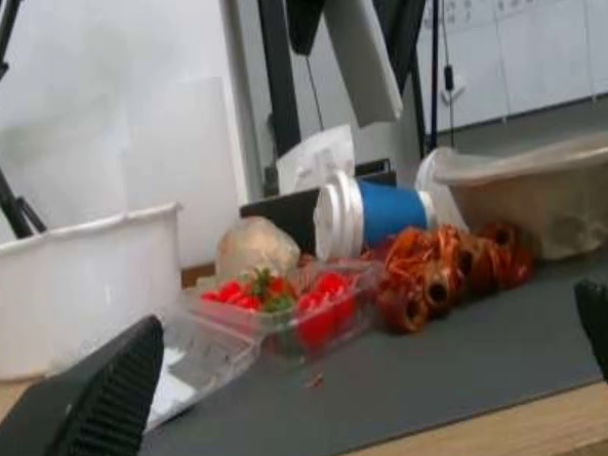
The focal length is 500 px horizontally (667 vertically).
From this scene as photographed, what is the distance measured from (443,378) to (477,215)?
0.215 meters

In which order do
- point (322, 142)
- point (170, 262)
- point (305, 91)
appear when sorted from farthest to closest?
1. point (305, 91)
2. point (322, 142)
3. point (170, 262)

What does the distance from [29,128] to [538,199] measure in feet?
2.466

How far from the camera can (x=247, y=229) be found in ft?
1.756

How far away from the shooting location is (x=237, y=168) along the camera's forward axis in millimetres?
812

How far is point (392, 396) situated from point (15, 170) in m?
0.765

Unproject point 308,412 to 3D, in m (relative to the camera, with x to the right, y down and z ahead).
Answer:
(0.003, 0.069, 0.245)

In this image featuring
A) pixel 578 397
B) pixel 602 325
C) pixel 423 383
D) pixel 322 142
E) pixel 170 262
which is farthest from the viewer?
pixel 322 142

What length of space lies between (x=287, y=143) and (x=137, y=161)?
0.972 ft

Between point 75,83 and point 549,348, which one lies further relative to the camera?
point 75,83

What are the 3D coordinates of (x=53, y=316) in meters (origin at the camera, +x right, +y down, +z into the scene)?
(-0.212, 0.057, 0.431)

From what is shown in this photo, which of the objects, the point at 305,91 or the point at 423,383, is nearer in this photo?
the point at 423,383

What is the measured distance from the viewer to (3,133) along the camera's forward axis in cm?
80.5

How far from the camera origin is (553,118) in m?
2.916

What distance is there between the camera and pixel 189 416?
273 mm

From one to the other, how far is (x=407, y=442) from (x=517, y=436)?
1.67 inches

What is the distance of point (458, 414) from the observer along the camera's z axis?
8.12 inches

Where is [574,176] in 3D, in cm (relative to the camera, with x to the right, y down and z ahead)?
(19.7, -2.8, 35.5)

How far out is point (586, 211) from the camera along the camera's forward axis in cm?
37.2

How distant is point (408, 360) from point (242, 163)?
0.576 metres

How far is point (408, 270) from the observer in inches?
14.49

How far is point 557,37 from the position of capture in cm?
262.5

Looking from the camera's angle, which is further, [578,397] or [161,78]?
[161,78]
